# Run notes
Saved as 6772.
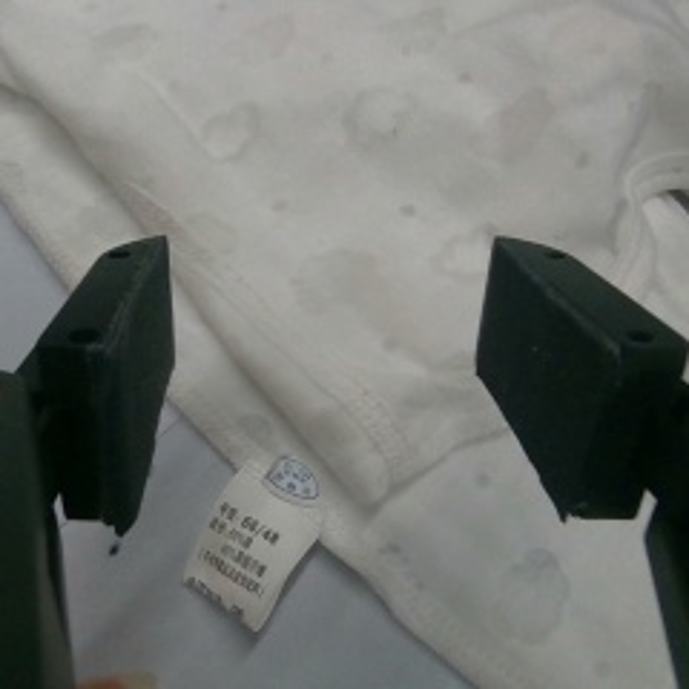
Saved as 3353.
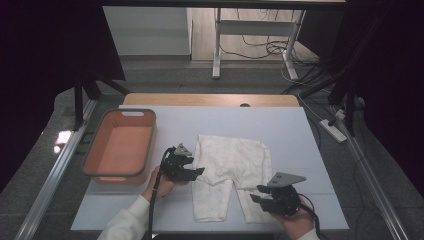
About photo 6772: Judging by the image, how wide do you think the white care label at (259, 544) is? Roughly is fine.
2 cm
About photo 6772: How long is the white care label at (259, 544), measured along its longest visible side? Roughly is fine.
It's about 3 cm long.
